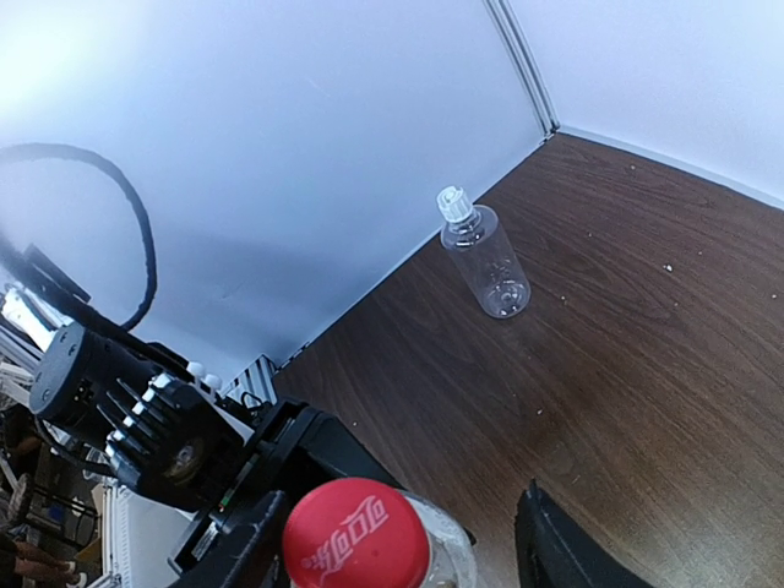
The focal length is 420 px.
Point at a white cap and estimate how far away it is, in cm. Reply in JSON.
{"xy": [453, 201], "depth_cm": 41.4}
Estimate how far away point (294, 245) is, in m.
0.67
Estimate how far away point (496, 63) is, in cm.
67.0
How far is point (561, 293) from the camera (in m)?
0.50
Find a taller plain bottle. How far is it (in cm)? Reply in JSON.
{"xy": [474, 239], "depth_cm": 43.4}
